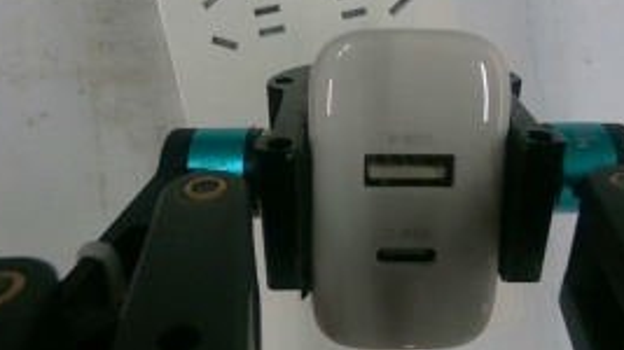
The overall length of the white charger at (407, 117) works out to 6.0 centimetres.
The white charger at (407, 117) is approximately 3.4 centimetres in width.
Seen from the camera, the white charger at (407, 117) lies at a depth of 9.0 centimetres.
